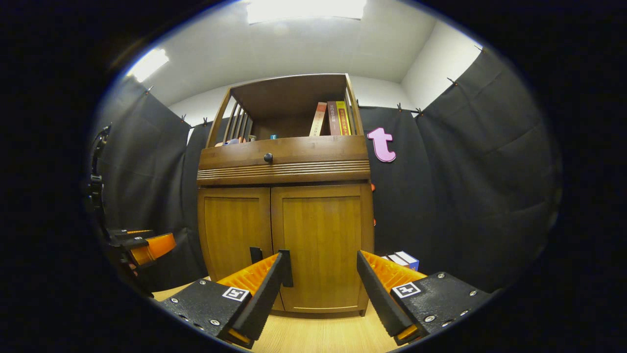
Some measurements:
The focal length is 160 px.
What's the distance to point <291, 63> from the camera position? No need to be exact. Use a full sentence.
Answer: Seen from the camera, point <291, 63> lies at a depth of 172 centimeters.
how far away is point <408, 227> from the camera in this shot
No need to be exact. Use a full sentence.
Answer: Along the camera's viewing axis, point <408, 227> is 88 centimeters out.
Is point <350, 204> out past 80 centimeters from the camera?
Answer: No.
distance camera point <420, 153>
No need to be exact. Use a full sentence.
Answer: In camera coordinates, point <420, 153> has a depth of 100 centimeters.
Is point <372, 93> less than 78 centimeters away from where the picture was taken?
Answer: No.
